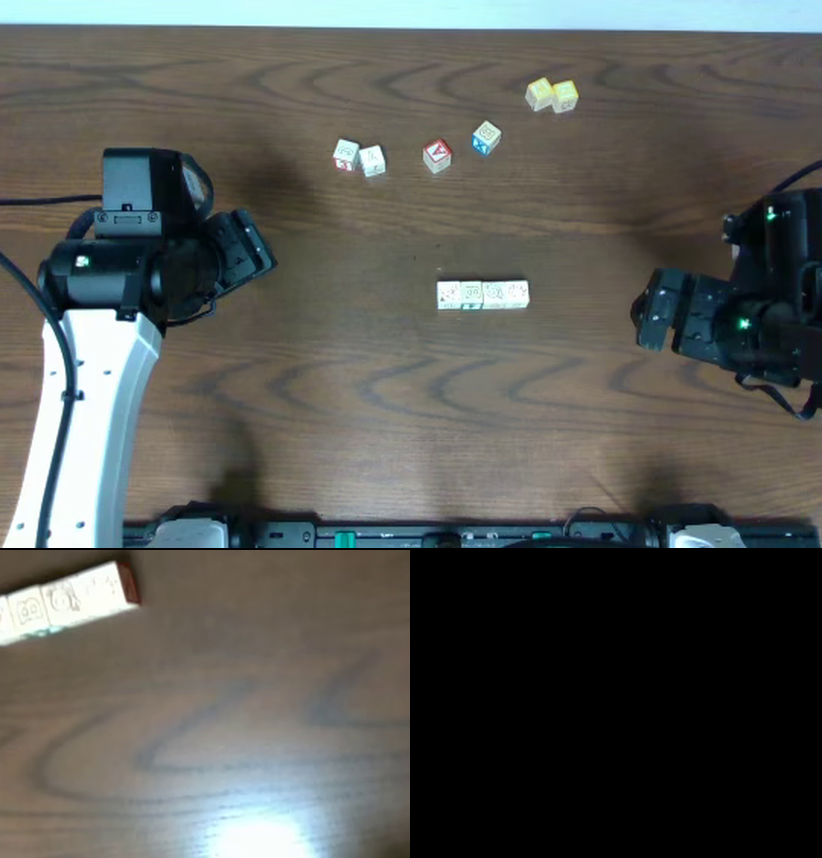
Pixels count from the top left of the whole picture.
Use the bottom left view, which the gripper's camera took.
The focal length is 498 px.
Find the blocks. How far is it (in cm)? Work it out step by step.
Position in the image: (58, 604)
Opposite edges: (48, 583), (63, 628)
Size in the image = sqrt((63 - 48)^2 + (628 - 583)^2) = 47 px
Physical size ≈ 3.3 cm
Depth = focal length * physical size / size in the image = 498 * 3.3 / 47 = 35.0 cm
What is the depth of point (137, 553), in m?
0.366
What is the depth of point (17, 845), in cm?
42.8
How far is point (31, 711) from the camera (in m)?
0.405
